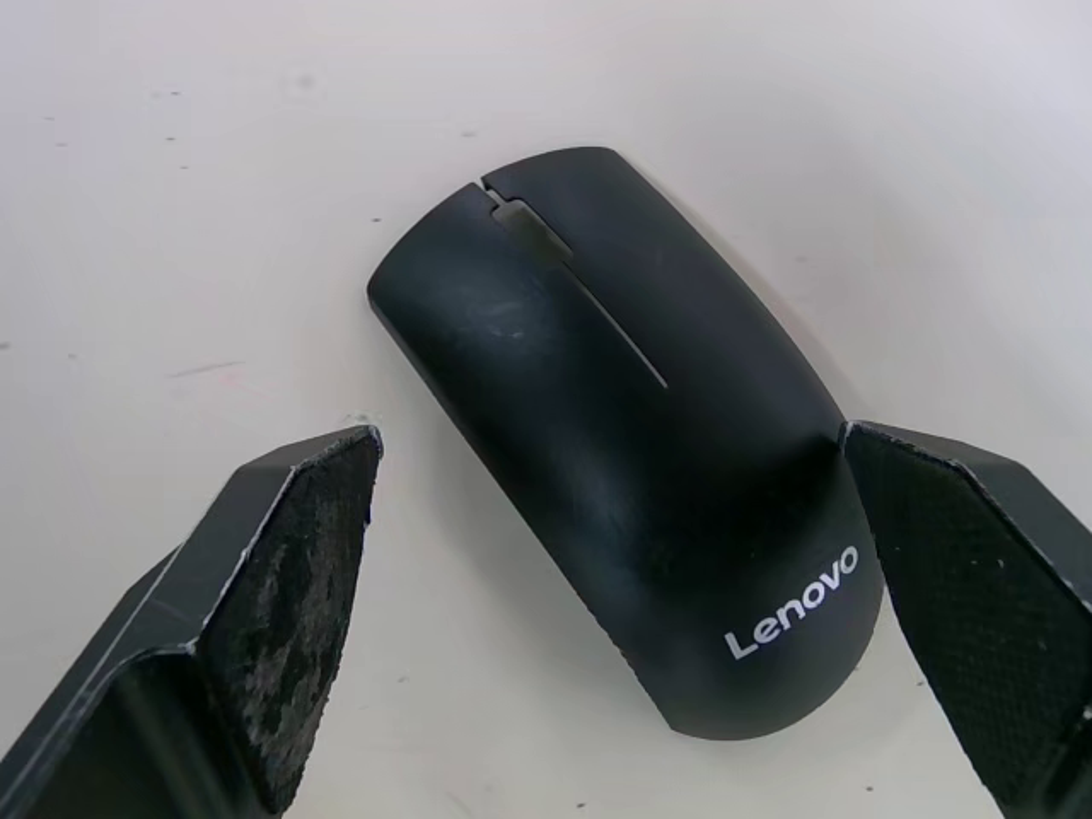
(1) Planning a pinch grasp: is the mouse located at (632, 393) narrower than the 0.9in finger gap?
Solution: no
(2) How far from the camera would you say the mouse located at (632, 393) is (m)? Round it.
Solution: Around 0.10m.
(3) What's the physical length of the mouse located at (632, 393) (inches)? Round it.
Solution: Estimated 4in.
